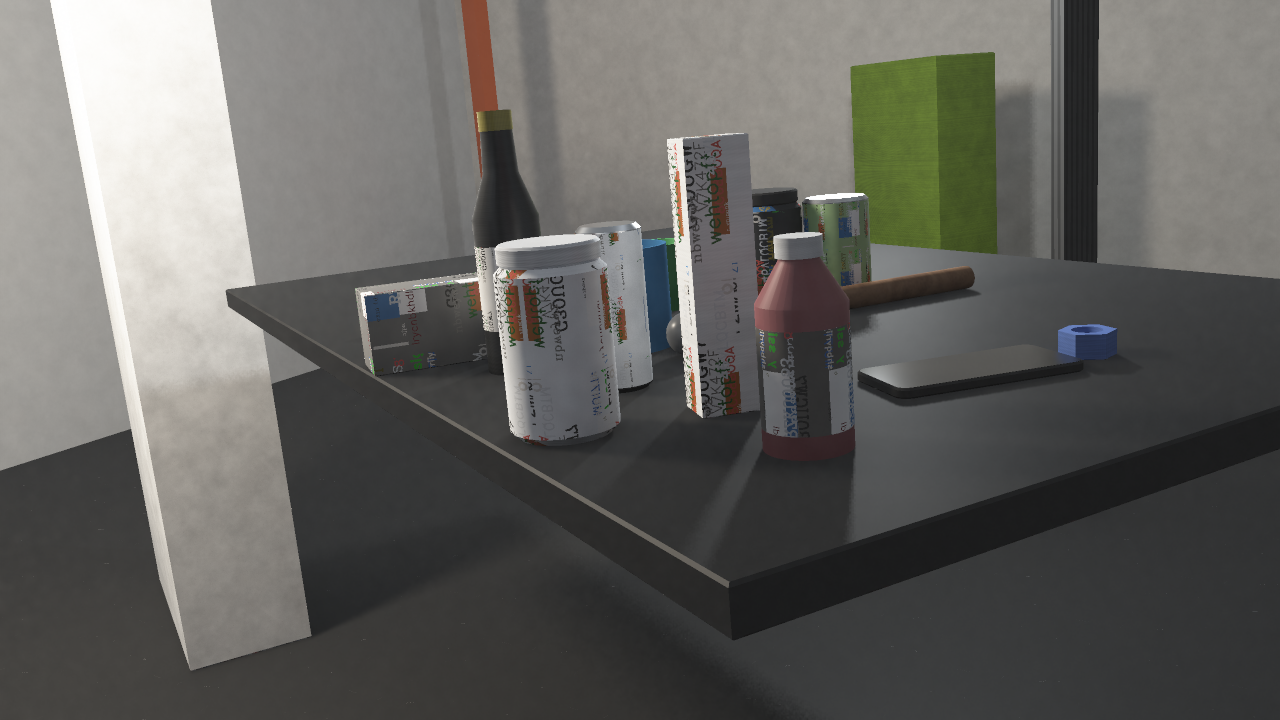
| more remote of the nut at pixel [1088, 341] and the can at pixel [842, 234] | the can |
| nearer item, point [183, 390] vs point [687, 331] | point [687, 331] |
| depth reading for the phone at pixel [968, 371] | 82.9 cm |
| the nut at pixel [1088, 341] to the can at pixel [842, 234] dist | 39.6 cm |
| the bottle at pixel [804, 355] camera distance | 66.5 cm |
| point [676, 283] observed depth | 122.7 cm |
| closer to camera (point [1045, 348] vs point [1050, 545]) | point [1045, 348] |
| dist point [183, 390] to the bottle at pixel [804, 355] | 151.2 cm |
